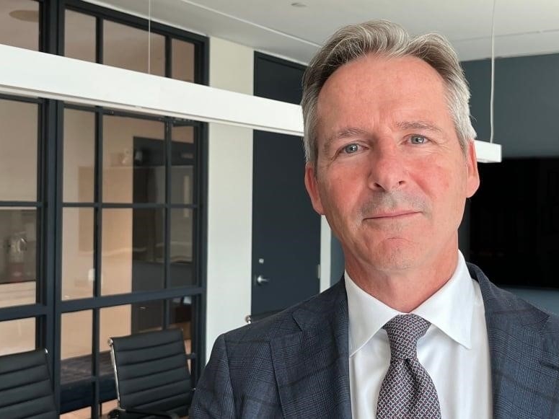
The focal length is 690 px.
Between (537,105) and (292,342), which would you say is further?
(537,105)

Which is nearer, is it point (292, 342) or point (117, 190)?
point (292, 342)

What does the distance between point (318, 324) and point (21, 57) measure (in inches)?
59.0

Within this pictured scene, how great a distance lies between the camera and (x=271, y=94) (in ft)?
21.3

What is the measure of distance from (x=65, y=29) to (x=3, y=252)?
1549 millimetres

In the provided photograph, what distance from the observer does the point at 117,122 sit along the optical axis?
197 inches

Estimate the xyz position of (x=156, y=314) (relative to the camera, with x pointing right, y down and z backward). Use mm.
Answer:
(-980, 831, -5454)

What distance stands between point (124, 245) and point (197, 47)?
177 centimetres

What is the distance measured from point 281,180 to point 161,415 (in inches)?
127

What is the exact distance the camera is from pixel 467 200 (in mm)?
6683

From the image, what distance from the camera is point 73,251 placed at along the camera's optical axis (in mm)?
4751

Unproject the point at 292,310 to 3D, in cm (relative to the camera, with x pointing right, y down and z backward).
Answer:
(2, 16, -109)

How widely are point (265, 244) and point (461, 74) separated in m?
5.44

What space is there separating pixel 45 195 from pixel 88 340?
1.11 m

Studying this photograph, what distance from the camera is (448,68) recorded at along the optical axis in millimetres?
1035

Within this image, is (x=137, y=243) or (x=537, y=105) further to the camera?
(x=537, y=105)

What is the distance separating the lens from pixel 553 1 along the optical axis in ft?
15.7

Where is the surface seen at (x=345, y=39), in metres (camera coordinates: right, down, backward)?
(0.10, -0.26, -1.03)

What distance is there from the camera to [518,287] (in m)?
6.60

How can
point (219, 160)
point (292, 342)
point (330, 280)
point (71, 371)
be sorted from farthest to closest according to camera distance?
point (330, 280), point (219, 160), point (71, 371), point (292, 342)

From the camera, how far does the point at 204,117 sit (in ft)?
9.09

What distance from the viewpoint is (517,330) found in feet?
3.14

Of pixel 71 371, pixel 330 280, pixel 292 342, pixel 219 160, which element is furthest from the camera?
pixel 330 280
